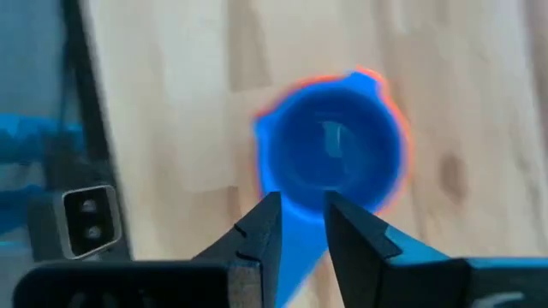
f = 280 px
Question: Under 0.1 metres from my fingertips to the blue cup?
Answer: Yes

